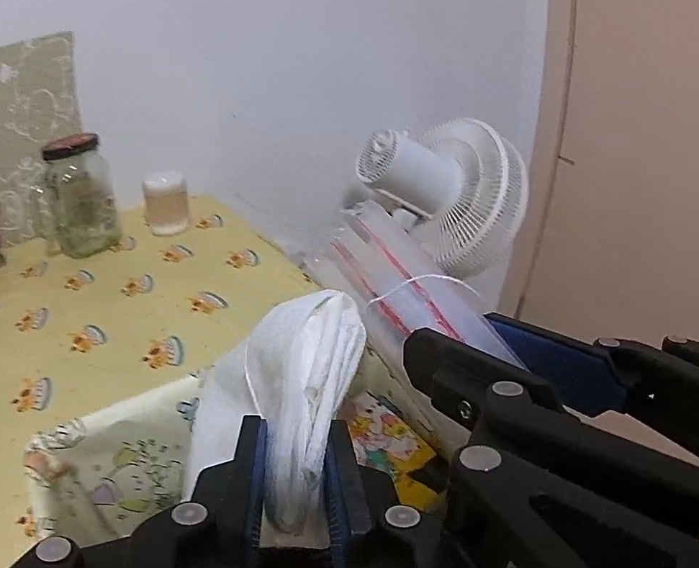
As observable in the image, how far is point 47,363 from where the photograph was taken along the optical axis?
0.309 metres

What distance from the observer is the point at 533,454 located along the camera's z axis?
3.06 inches

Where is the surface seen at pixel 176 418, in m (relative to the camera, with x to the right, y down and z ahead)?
(-0.074, 0.058, 0.175)

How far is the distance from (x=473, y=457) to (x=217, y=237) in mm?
492

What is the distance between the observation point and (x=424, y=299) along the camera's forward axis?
141 mm

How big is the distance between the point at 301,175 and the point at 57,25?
0.470 metres

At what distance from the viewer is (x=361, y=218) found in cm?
16.1

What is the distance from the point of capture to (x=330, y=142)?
75.7 centimetres

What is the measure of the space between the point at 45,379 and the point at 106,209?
0.799 ft

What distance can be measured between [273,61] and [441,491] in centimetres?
64.0

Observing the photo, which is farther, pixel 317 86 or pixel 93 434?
pixel 317 86

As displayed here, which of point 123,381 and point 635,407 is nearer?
point 635,407

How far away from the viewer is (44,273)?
42.9 cm

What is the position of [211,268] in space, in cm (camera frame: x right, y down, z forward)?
(-14.6, -1.8, 45.5)

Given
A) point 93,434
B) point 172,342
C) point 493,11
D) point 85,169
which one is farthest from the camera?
point 493,11

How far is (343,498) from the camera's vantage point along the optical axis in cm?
8.0

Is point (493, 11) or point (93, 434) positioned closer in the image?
point (93, 434)

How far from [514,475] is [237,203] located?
2.255 feet

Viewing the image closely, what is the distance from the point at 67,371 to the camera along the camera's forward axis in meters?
0.305

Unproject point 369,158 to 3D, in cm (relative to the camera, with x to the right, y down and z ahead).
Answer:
(3.4, -19.5, 67.3)

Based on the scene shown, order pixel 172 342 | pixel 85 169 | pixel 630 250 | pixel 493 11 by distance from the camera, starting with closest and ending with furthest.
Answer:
pixel 172 342 → pixel 85 169 → pixel 493 11 → pixel 630 250

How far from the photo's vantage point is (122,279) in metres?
0.425

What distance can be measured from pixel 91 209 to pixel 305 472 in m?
0.472
